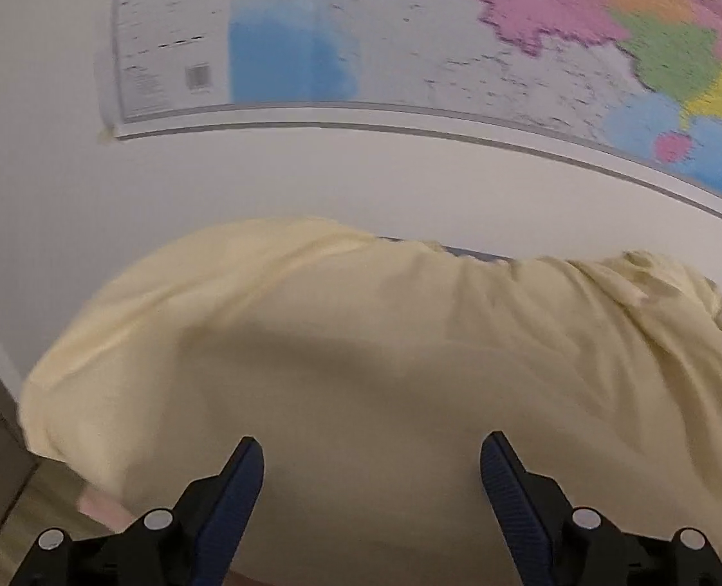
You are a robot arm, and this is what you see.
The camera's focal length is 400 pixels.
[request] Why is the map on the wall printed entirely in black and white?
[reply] The map is not black and white; it includes pink, green, orange, yellow and blue areas.
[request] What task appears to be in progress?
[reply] Apparently handling or spreading a cloth.
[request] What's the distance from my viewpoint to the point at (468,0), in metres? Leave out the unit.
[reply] 0.23
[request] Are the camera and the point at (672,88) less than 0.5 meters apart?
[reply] yes
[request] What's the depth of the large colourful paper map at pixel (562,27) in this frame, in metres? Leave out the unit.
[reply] 0.22
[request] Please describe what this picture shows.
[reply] A rumpled pale yellow cloth is spread in front of a pale wall with a colourful map on it, and the dark fingers of two grippers are visible at the bottom of the view.
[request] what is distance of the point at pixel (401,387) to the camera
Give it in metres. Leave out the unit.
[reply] 0.15
